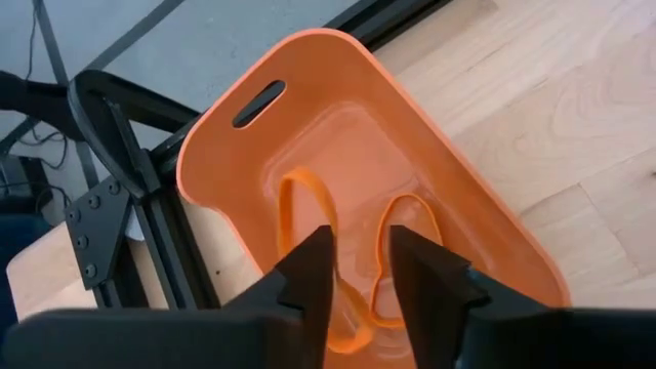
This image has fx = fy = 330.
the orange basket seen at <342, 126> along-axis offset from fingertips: 0.09 m
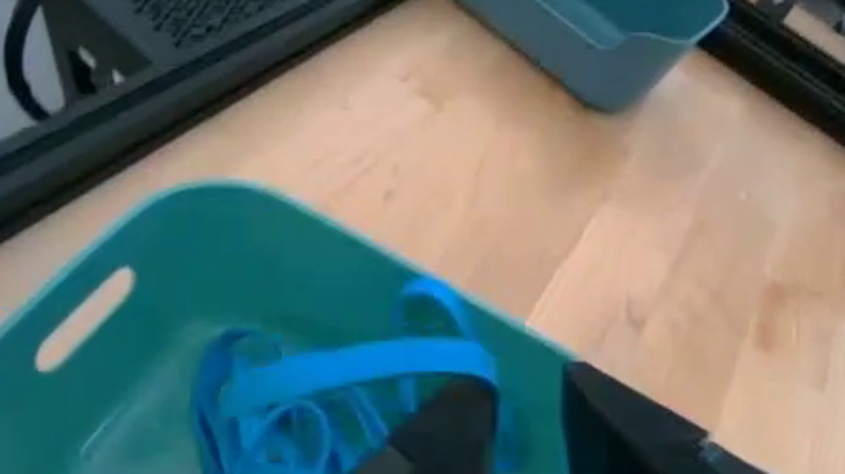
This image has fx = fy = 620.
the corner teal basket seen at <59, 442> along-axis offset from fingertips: 0.04 m
